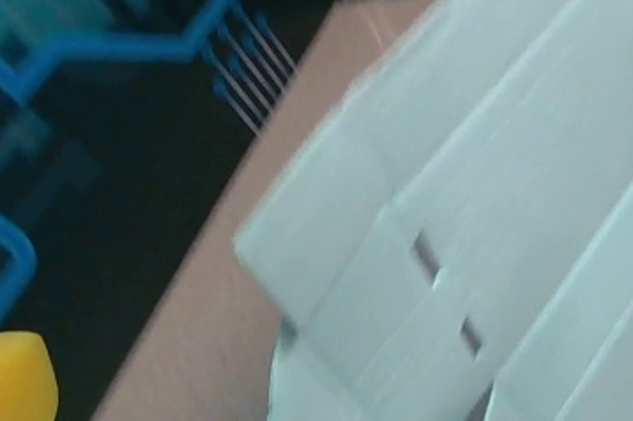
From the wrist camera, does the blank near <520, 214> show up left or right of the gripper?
right

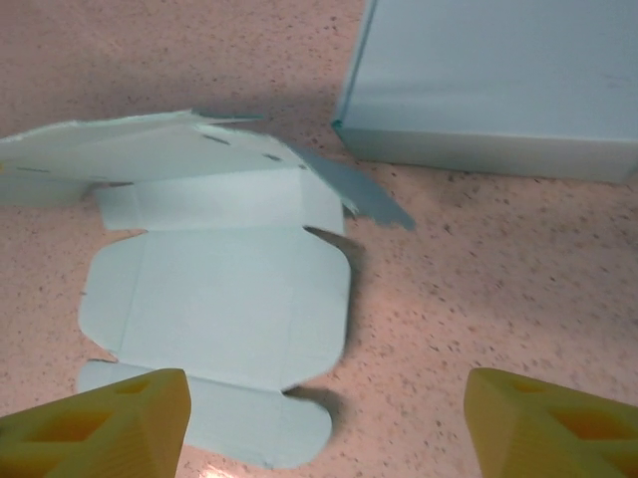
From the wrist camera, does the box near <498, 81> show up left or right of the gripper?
right

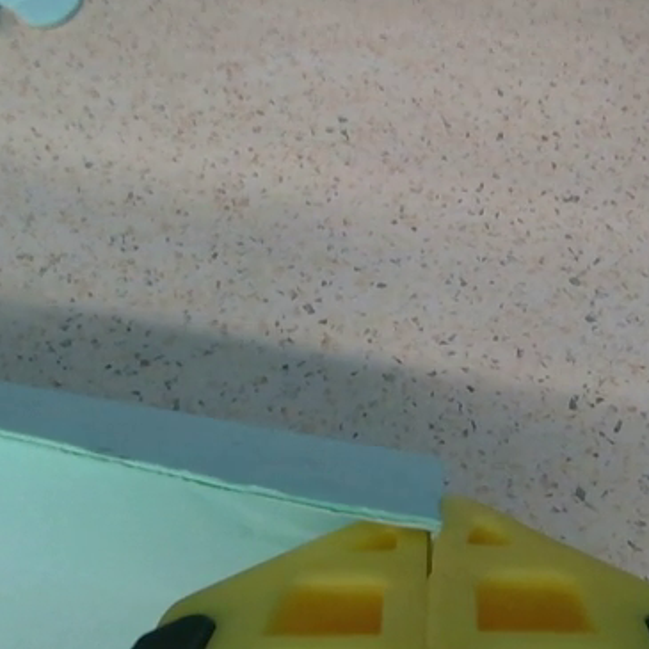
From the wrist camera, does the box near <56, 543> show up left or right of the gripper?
left

